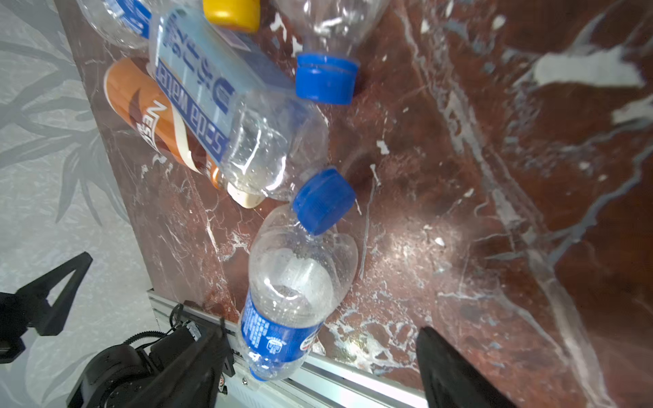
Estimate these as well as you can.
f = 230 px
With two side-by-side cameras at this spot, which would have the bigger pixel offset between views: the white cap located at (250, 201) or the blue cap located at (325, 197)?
the blue cap
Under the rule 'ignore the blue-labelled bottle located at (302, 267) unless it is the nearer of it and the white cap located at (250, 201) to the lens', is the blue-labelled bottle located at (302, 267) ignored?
no
